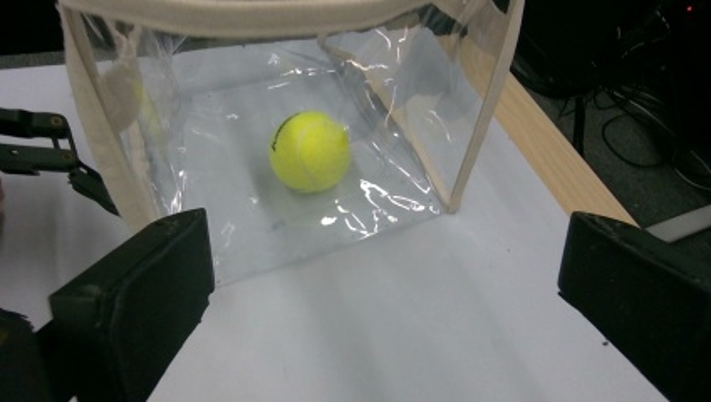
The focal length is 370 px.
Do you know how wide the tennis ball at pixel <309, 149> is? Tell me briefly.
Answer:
I'd say 2.5 inches.
